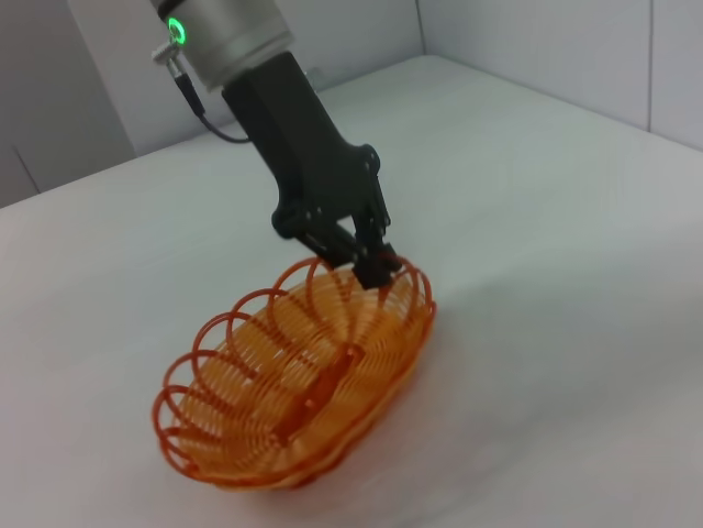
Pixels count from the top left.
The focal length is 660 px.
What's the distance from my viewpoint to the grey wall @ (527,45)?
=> about 73.5 cm
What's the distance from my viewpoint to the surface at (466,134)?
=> about 71.3 cm
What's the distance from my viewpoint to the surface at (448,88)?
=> about 83.4 cm
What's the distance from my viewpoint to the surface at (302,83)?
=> about 37.3 cm
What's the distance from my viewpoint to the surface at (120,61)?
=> about 81.7 cm
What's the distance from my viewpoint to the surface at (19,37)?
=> about 95.8 cm
